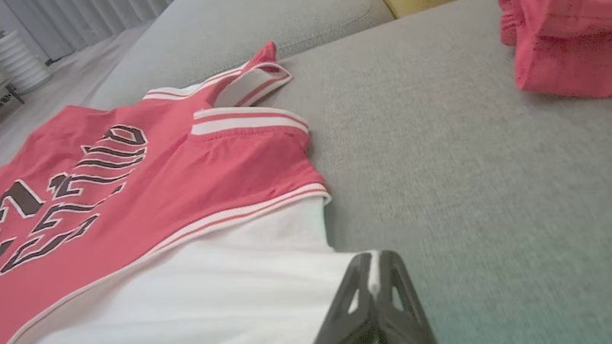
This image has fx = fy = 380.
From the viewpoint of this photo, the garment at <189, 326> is 14.4 centimetres away.
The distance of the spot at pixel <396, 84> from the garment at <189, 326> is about 20.3 centimetres.
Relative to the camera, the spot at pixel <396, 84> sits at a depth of 26.8 centimetres.
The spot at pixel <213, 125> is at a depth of 24.8 centimetres.
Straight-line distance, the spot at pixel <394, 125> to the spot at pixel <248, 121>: 8.8 centimetres.
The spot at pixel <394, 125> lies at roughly 22.9 centimetres from the camera.
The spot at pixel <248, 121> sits 24.3 centimetres from the camera.
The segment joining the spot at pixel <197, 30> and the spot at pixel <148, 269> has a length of 63.4 centimetres.
